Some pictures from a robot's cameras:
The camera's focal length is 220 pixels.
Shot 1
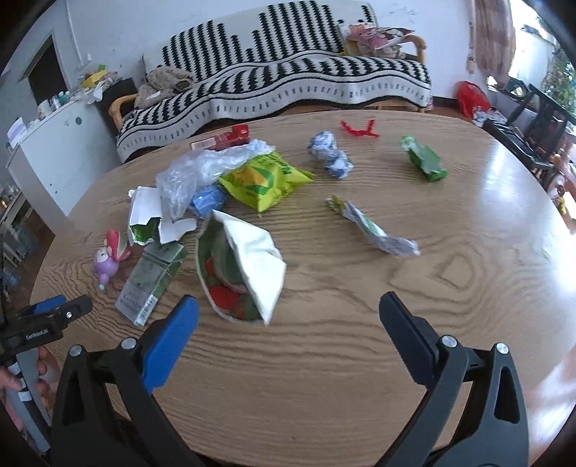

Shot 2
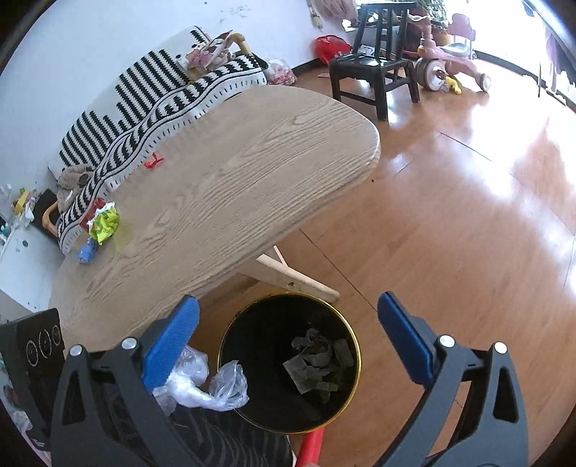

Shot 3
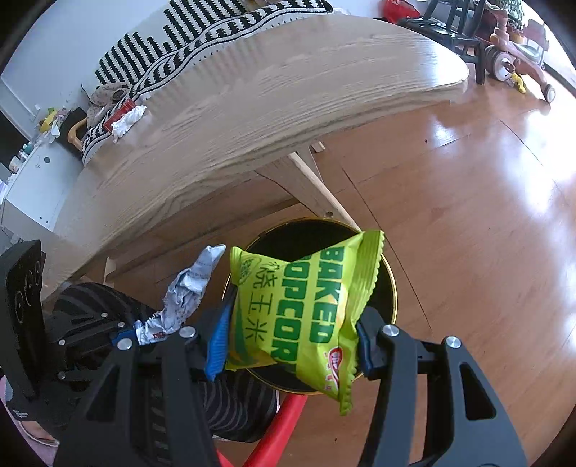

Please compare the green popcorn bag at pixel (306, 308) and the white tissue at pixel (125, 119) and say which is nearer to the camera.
The green popcorn bag.
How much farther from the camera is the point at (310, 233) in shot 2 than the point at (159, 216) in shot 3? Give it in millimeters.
583 mm.
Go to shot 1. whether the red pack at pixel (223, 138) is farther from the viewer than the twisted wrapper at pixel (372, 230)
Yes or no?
Yes.
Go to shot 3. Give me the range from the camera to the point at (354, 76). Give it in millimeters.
152 mm.
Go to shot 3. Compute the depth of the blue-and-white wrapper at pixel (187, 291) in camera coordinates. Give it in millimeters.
142 mm.
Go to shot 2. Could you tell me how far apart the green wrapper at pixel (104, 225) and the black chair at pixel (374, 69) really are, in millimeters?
1180 mm.
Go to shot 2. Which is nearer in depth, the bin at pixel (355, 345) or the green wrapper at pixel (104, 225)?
The bin.
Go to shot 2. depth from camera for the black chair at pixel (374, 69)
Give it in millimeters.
768 mm.
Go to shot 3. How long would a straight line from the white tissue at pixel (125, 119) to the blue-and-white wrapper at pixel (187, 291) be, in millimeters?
477 mm.
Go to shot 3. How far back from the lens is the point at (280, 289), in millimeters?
90 mm.
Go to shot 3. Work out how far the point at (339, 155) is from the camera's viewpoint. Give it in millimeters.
712 mm.
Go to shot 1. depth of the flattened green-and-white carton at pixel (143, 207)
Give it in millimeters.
220 mm.
